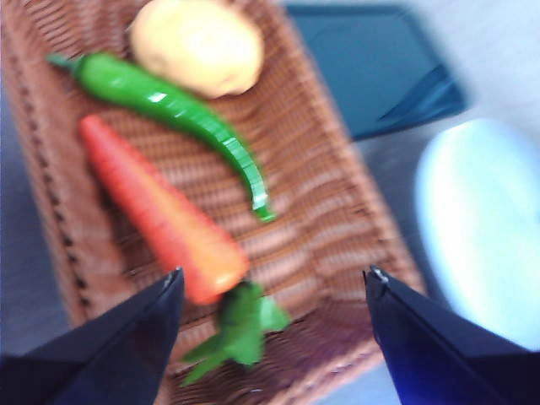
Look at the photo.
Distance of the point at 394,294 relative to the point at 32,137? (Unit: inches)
About 7.6 in

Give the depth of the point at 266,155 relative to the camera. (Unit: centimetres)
About 31.3 cm

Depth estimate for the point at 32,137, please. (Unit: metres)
About 0.196 m

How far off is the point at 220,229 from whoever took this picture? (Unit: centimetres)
About 27.2 cm

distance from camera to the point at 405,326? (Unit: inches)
About 3.3 in

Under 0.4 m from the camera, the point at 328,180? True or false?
True

